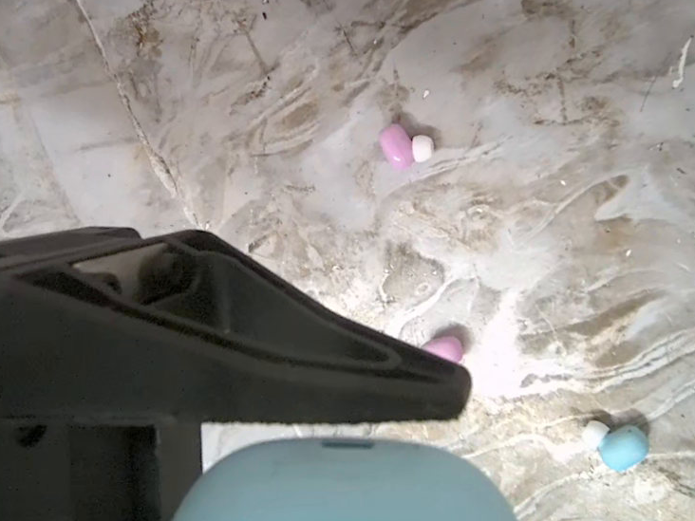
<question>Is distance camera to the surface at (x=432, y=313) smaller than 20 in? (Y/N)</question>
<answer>Y</answer>
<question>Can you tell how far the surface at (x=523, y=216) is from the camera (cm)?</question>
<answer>30.0 cm</answer>
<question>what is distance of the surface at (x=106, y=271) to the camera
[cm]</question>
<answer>13.0 cm</answer>
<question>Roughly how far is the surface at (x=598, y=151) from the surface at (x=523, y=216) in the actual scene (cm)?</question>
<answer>4.3 cm</answer>
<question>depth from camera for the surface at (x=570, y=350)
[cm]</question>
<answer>30.2 cm</answer>
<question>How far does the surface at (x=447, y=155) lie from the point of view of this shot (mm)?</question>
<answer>311 mm</answer>
